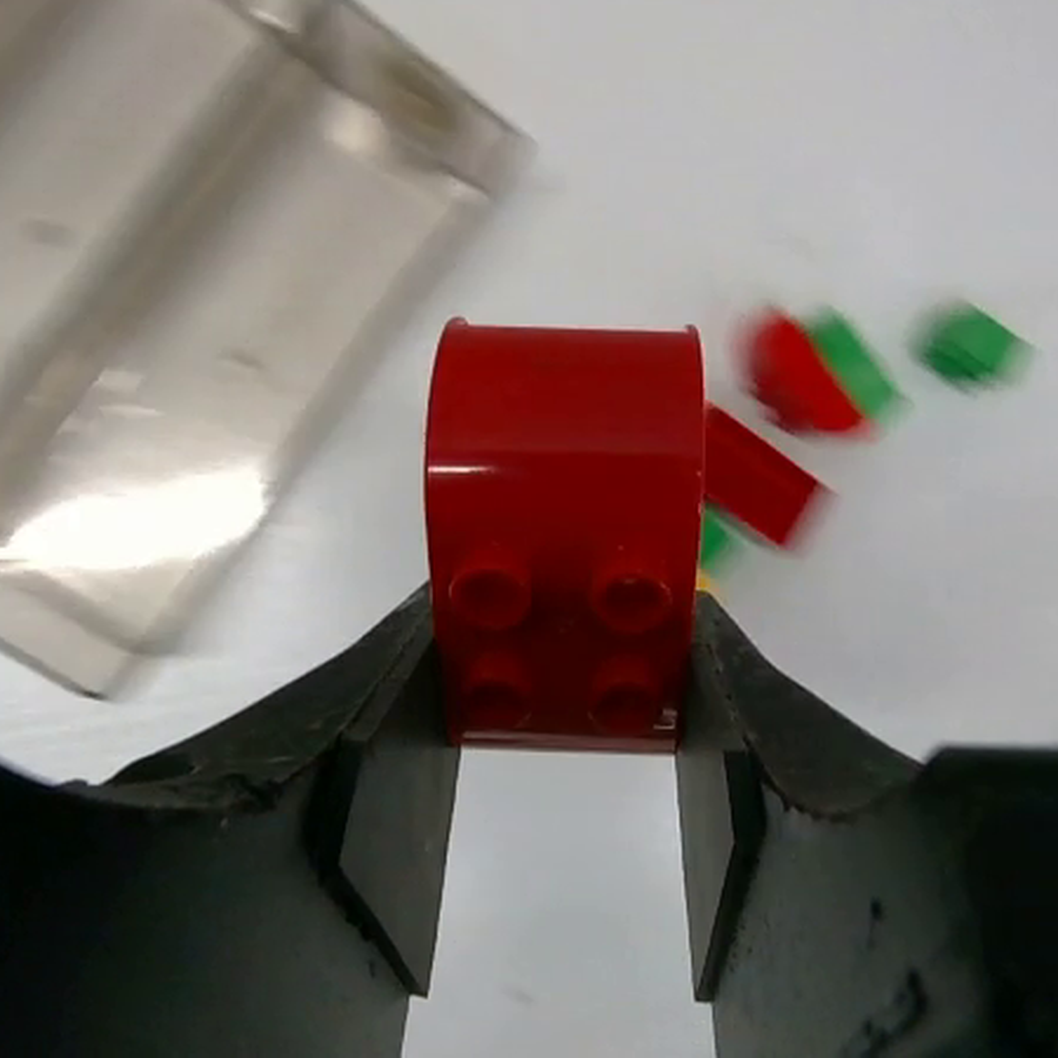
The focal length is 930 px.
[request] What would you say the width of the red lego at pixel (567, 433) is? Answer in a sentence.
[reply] The true width of the red lego at pixel (567, 433) is 3.2 centimeters.
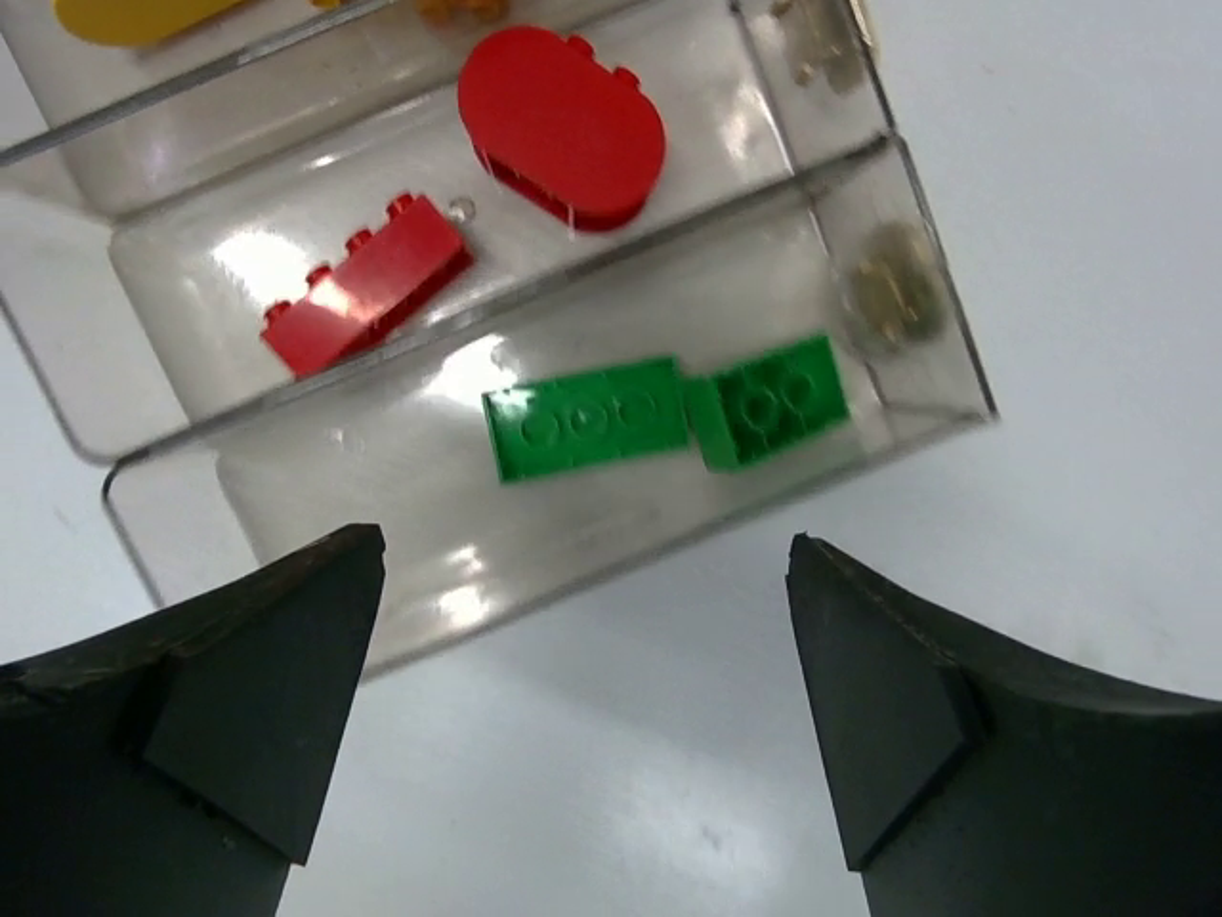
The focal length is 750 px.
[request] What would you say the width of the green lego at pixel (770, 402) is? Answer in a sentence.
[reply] The true width of the green lego at pixel (770, 402) is 3.0 centimeters.
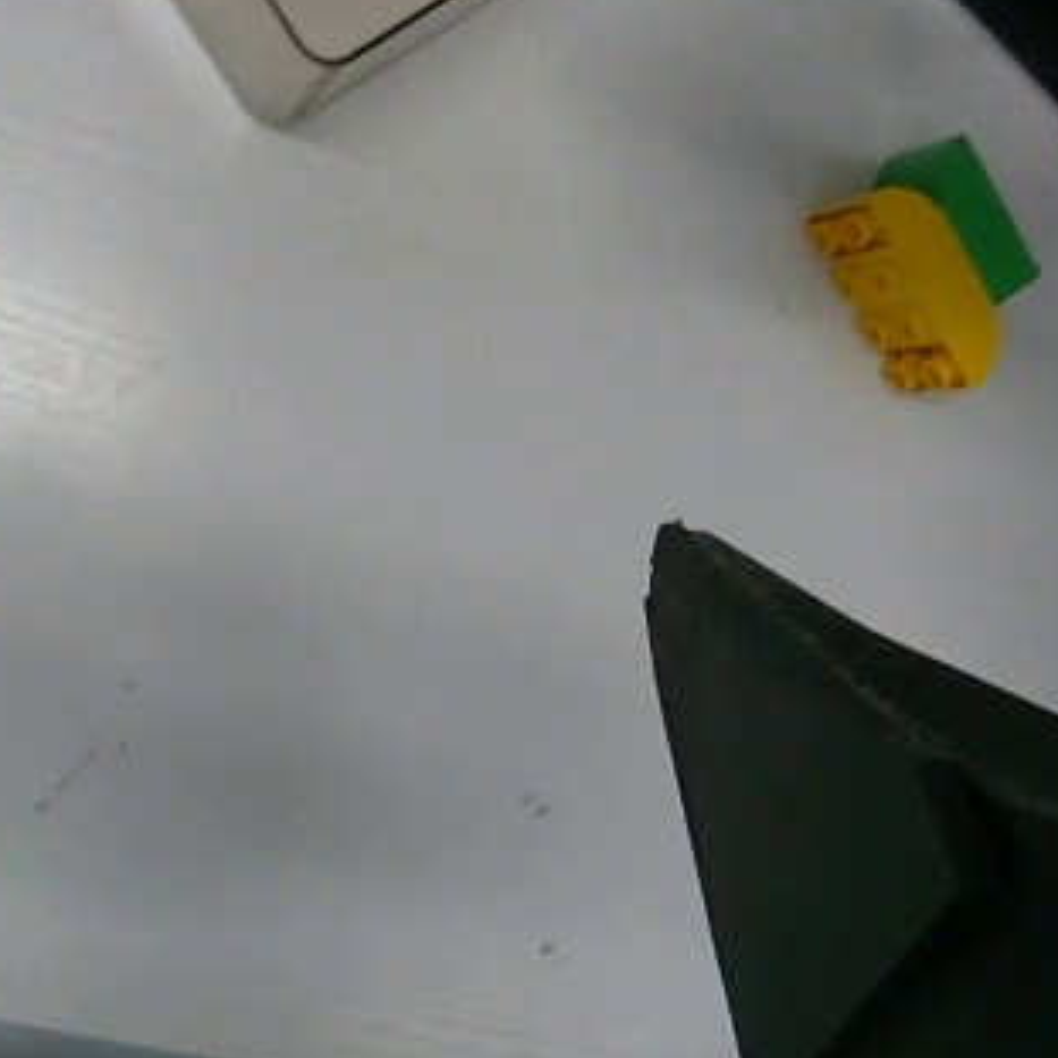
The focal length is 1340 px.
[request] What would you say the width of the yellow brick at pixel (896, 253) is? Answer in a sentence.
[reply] The true width of the yellow brick at pixel (896, 253) is 3.4 centimeters.
